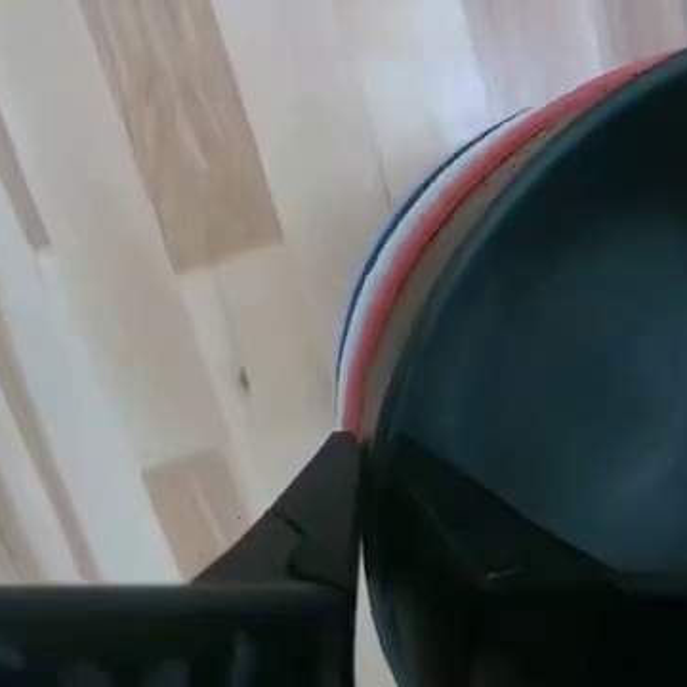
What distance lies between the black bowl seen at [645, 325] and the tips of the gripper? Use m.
0.094 meters
